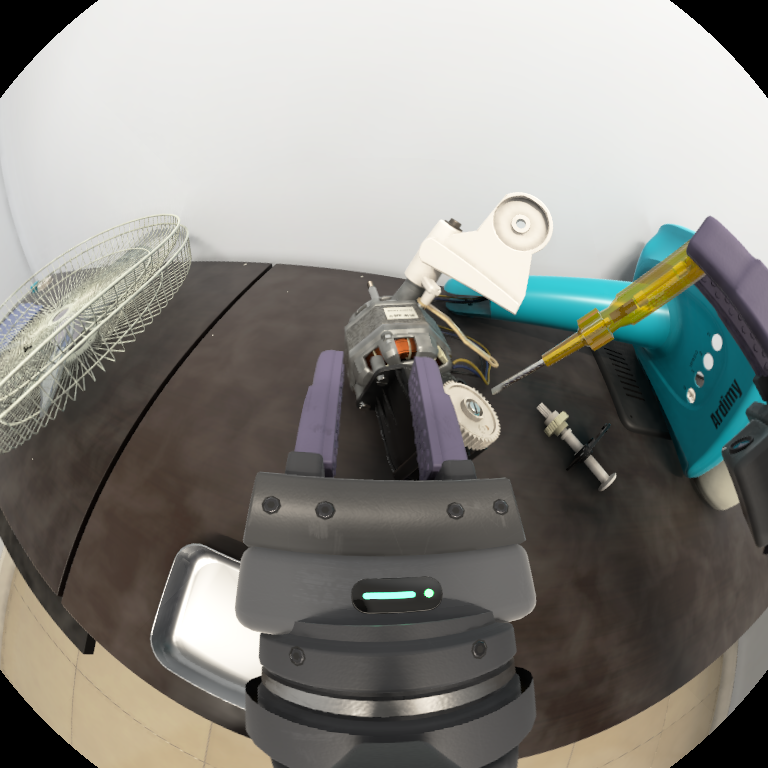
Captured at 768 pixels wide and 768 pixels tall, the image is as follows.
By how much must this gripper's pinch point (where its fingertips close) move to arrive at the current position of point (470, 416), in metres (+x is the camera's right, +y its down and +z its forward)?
(0.046, 0.024, 0.008)

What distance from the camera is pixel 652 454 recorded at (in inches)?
8.62

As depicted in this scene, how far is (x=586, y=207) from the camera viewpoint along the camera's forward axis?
0.848ft

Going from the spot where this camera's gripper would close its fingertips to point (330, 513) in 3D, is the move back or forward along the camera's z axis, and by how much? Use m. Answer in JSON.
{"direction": "back", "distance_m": 0.069}

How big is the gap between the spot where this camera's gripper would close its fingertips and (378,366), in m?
0.046

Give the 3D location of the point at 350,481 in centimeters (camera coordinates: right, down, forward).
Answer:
(-0.8, 2.4, 6.8)

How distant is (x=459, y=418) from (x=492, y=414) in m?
0.028

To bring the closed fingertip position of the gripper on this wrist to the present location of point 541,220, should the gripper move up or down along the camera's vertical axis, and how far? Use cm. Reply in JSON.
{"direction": "up", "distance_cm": 9.8}

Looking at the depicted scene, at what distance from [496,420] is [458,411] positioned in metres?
0.027

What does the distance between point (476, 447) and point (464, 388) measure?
36 millimetres

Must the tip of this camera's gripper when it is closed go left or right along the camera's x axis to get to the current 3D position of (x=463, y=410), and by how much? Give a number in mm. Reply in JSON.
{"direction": "right", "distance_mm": 43}

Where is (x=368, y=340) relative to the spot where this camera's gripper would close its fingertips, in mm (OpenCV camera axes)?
(-7, -21, 60)

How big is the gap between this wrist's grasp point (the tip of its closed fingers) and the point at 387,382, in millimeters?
49

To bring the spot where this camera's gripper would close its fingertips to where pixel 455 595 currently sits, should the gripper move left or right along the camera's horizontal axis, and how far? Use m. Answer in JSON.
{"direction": "right", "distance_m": 0.018}

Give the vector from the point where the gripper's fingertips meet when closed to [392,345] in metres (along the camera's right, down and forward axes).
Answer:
(0.008, -0.017, 0.049)

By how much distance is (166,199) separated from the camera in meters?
0.329

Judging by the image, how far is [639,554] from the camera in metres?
0.148

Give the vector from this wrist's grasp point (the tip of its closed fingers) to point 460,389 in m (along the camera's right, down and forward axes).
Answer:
(0.045, 0.010, 0.024)

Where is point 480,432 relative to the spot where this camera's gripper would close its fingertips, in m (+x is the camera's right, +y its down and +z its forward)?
(0.051, 0.031, 0.006)

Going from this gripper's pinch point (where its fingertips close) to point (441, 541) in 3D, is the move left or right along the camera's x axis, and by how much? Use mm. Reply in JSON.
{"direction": "right", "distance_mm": 16}
